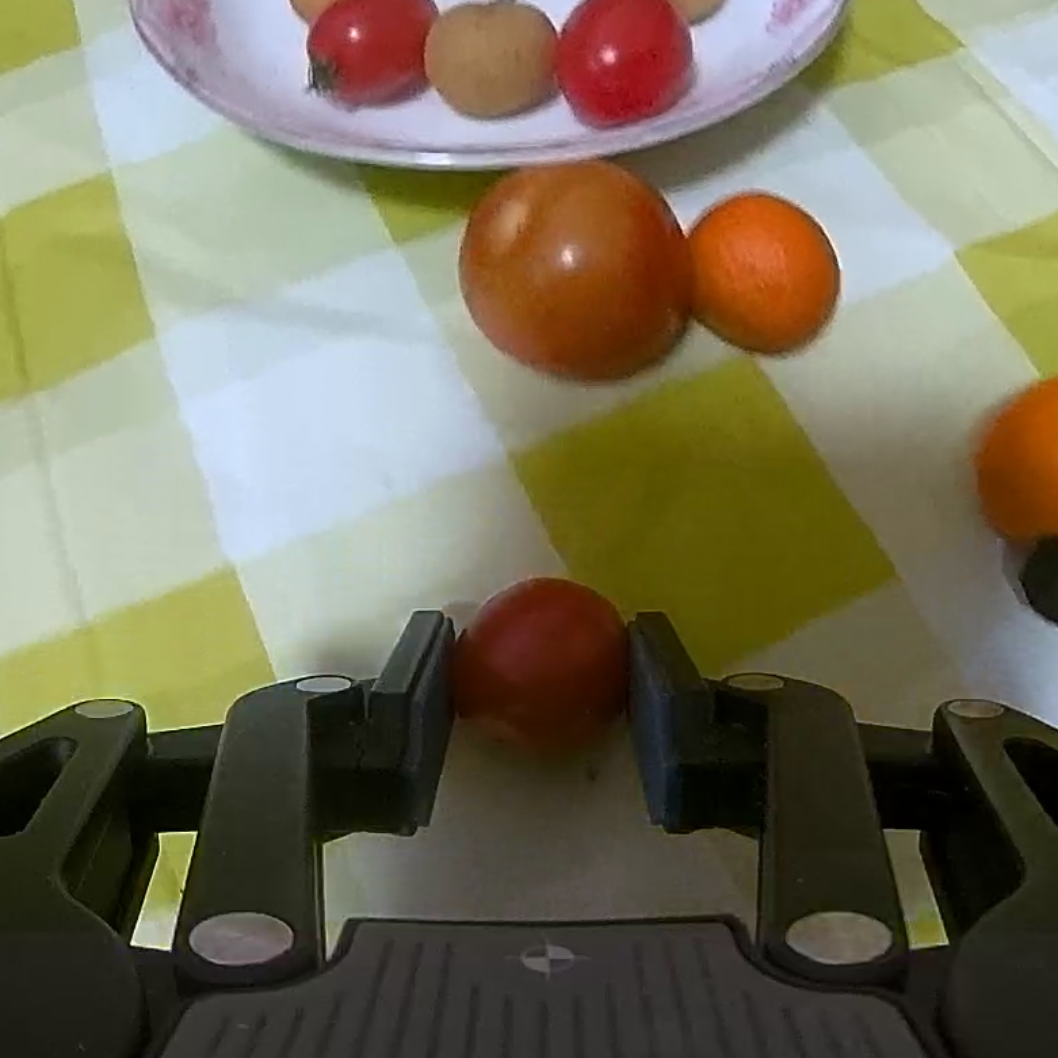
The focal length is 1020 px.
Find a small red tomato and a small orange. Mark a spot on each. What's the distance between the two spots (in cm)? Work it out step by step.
Small red tomato: pixel (627, 44), depth ~ 20.8 cm
Small orange: pixel (763, 258), depth ~ 18.9 cm
Offset across the image ~ 5.5 cm
Depth offset = 20.8 - 18.9 = 1.9 cm
Total distance = sqrt(offset across the image**2 + depth offset**2) = sqrt(5.5**2 + 1.9**2) = 5.8 cm
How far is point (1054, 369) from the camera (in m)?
0.208
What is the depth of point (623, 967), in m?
0.058
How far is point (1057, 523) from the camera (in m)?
0.169
